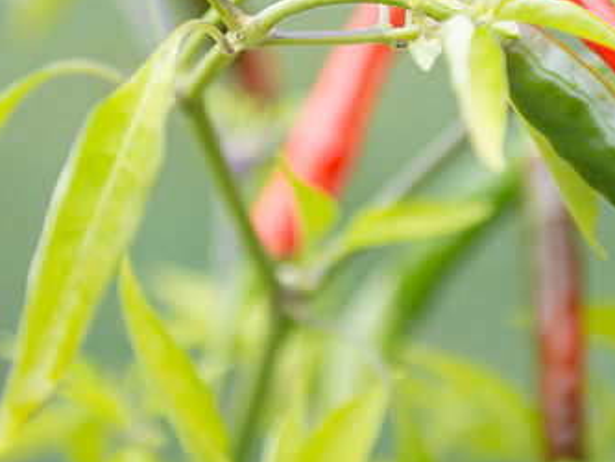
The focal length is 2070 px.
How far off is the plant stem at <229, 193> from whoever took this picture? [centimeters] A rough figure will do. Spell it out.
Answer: Thirty-six centimetres
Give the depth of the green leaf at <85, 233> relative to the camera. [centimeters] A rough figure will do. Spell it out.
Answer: Thirty-one centimetres
